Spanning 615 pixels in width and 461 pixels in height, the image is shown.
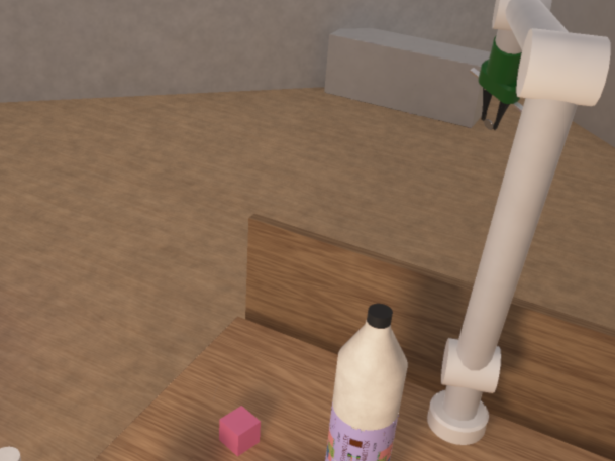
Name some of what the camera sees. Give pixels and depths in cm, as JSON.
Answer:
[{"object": "cube", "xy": [239, 430], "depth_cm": 103.8}, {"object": "bottle", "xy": [367, 397], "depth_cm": 87.8}]

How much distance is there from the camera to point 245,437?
1044 millimetres

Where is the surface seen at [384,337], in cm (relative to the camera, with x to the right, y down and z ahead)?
(9.3, 12.9, 86.4)

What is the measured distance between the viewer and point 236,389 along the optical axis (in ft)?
3.831

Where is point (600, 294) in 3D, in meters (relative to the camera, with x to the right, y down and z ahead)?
(1.052, 0.229, 2.572)

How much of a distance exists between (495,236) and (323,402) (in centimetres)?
43.9

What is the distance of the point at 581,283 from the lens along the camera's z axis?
261.9 cm

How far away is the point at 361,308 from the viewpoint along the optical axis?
49.32 inches

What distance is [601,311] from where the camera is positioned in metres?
2.482

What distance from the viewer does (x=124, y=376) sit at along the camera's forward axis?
2.043 meters

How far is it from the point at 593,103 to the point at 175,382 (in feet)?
2.538

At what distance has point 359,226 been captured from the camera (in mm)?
2861

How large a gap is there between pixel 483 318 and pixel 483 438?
25.8cm

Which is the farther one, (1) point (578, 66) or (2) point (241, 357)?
(2) point (241, 357)

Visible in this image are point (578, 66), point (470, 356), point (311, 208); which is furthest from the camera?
point (311, 208)

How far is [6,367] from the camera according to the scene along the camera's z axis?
204.0 centimetres

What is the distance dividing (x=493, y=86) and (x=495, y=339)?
1.528 ft

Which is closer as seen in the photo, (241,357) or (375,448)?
(375,448)
